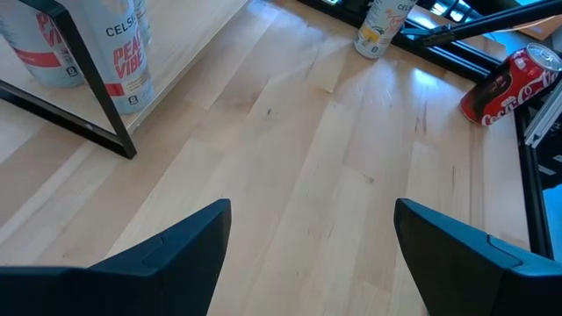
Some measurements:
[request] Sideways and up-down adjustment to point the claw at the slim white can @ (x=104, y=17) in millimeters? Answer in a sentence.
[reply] Move 137 mm left and 83 mm up.
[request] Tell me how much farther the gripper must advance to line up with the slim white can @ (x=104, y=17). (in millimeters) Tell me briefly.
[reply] Looks like 124 mm.
